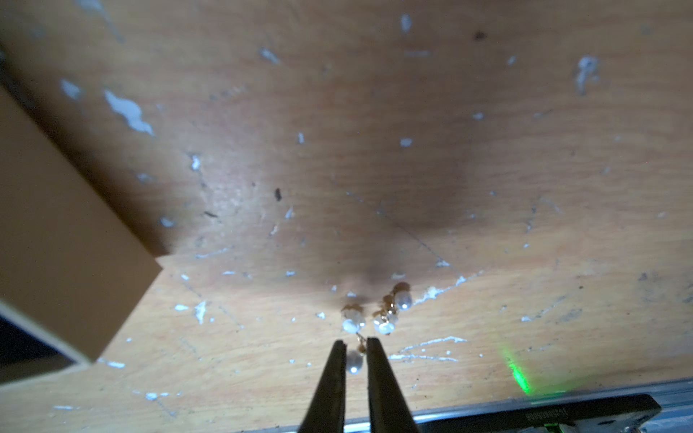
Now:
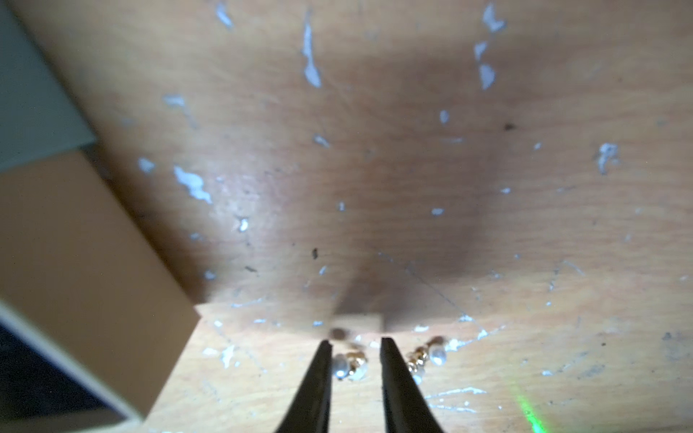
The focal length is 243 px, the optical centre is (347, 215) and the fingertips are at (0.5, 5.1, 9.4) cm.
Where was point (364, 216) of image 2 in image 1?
[327, 149]
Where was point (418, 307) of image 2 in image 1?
[393, 253]
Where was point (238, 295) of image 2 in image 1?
[202, 245]
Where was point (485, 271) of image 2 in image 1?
[460, 211]
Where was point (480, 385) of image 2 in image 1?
[460, 333]
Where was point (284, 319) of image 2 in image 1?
[255, 270]
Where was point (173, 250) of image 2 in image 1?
[122, 195]
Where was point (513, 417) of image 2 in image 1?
[493, 364]
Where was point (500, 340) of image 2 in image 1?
[479, 286]
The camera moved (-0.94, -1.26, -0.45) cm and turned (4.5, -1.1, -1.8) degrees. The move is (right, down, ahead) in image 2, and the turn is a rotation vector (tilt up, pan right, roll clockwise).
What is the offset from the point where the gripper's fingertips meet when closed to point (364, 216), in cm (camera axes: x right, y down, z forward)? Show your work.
Match in image 1: (327, 149)
Lens distortion: small, but non-square pixels can throw off triangulation
Depth by eye ≈ 7.6 cm
Right of the camera = (x − centre x) × depth ÷ focal length = (364 − 347) × 7.6 ÷ 243 = 0.5 cm
Down from the camera = (y − centre y) × depth ÷ focal length = (216 − 215) × 7.6 ÷ 243 = 0.0 cm
Offset = (right, down, depth) − fingertips = (0.5, 0.0, 7.6) − (0.5, 5.1, 9.4) = (0.0, -5.1, -1.8) cm
Between the fingers? no
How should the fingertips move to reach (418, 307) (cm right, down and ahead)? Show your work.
Match in image 1: (393, 253)
Lens distortion: small, but non-square pixels can throw off triangulation
Depth by eye ≈ 9.7 cm
Right of the camera ≈ 2.8 cm
Down from the camera ≈ 3.4 cm
Offset = (right, down, depth) − fingertips = (2.8, 3.4, 9.7) − (0.5, 5.1, 9.4) = (2.3, -1.7, 0.3) cm
Between the fingers? maybe
